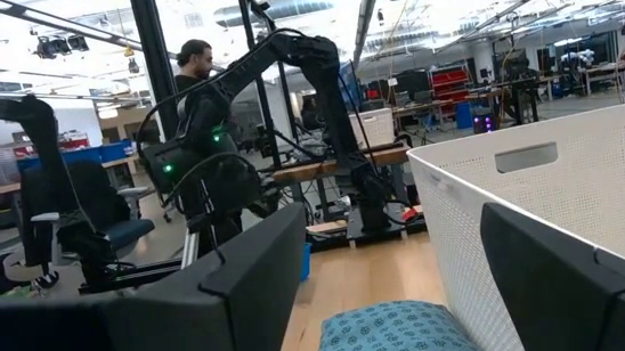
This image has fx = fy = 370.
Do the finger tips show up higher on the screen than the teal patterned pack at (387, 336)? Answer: yes
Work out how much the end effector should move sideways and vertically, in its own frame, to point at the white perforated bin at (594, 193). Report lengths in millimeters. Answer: right: 269 millimeters, down: 143 millimeters
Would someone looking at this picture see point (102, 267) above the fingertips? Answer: no
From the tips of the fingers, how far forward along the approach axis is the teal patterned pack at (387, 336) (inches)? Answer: approx. 5.7 inches
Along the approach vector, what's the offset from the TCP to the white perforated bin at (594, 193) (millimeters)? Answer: approx. 309 millimeters
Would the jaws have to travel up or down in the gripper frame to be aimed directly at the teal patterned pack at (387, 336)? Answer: down
